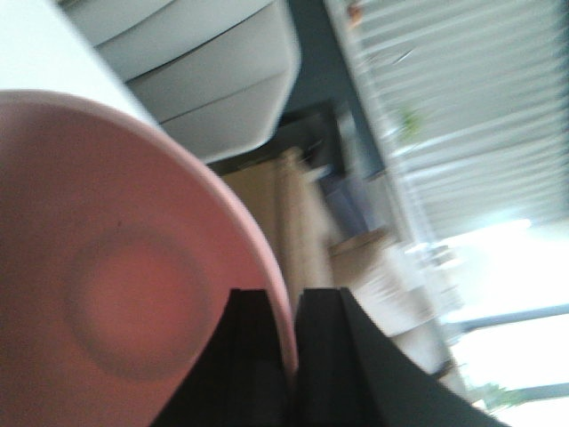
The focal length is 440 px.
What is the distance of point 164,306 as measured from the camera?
0.533ft

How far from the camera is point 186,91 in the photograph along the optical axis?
1.083 metres

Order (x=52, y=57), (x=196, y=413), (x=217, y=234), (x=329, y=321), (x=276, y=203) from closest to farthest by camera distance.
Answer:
(x=196, y=413) < (x=329, y=321) < (x=217, y=234) < (x=52, y=57) < (x=276, y=203)

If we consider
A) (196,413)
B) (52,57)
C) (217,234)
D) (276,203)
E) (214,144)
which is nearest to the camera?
(196,413)

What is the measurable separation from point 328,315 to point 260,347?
0.067ft

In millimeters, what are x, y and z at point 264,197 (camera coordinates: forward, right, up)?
(1560, -62, 19)

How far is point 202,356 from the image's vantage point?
84 millimetres

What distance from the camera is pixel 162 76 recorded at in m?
1.070

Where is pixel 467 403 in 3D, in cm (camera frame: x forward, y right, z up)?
(6.9, 2.9, -3.1)

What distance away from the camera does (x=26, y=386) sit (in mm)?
152

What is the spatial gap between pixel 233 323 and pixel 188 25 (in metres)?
1.029

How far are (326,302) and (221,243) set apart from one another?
0.170 feet

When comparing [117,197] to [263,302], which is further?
[117,197]

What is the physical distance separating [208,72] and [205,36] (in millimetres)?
82

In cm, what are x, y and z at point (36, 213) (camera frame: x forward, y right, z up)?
(14.9, -8.3, -0.4)

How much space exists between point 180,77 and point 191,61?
47 mm

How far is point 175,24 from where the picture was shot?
3.257ft

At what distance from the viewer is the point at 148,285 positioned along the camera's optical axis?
0.162 meters

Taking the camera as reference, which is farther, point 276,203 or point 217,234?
point 276,203

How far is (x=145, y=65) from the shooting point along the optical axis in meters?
1.055

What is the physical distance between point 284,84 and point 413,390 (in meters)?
1.063

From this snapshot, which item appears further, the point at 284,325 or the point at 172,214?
the point at 172,214

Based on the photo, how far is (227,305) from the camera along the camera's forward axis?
10.0 centimetres
